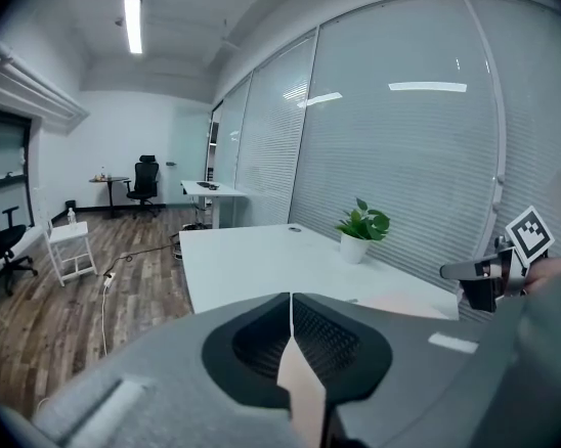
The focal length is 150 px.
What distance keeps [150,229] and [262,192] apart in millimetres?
2072

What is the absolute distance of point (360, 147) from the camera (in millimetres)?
688

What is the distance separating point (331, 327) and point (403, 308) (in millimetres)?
379

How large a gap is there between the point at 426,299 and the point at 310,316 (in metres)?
0.48

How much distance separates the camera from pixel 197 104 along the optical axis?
9.265 feet

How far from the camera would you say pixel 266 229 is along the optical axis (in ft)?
2.36

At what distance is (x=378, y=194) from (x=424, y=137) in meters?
0.34

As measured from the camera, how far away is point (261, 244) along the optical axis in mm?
557

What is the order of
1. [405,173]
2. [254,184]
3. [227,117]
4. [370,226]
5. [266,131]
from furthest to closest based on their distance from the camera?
[227,117] > [254,184] > [266,131] > [405,173] > [370,226]

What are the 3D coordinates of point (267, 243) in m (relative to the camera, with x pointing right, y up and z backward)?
(-0.048, -0.074, -0.573)

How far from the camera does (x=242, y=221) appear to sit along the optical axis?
185.6cm

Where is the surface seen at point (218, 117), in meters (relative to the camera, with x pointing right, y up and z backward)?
(-1.524, 2.558, -3.159)

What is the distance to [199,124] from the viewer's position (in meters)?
3.04

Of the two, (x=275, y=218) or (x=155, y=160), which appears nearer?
(x=275, y=218)

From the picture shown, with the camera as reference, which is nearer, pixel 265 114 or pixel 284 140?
pixel 284 140

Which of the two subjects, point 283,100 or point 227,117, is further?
point 227,117

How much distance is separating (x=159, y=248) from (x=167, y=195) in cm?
205.3

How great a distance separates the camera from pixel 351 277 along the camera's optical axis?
0.41 m

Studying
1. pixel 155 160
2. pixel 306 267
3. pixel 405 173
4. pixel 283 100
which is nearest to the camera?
pixel 306 267

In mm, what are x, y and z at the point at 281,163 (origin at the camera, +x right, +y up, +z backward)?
(1, 489, -1188)

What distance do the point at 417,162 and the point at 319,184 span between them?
1.785 ft

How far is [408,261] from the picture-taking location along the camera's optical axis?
0.56 metres

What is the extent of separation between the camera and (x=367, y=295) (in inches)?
13.44
